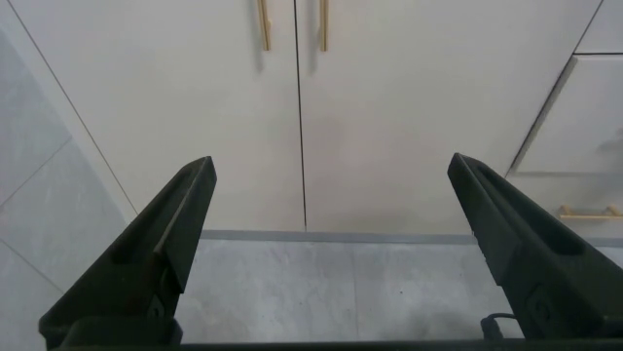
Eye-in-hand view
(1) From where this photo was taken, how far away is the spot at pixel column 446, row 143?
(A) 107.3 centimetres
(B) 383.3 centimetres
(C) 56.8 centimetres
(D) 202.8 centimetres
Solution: C
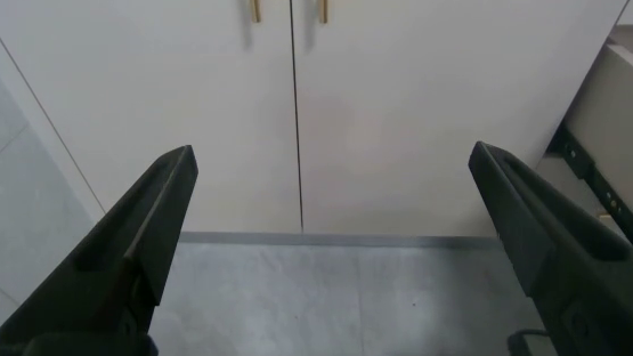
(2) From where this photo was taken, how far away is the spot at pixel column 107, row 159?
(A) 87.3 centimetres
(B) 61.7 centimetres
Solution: B
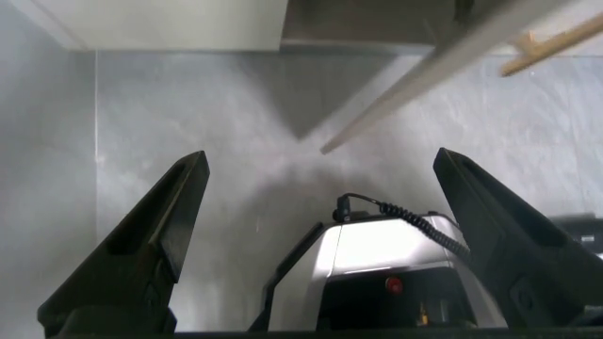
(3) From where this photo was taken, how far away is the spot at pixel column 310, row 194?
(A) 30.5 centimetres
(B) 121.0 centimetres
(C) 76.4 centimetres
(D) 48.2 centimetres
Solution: C
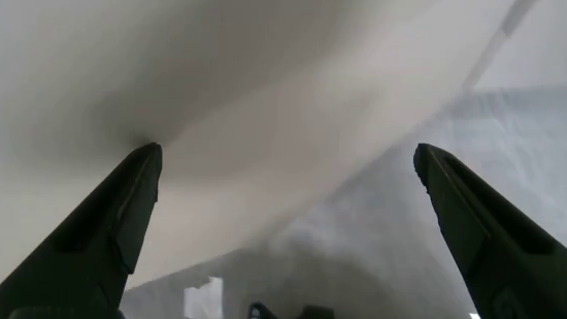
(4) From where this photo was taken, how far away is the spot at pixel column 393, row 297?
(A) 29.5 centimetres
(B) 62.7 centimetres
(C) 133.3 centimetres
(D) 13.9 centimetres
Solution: B
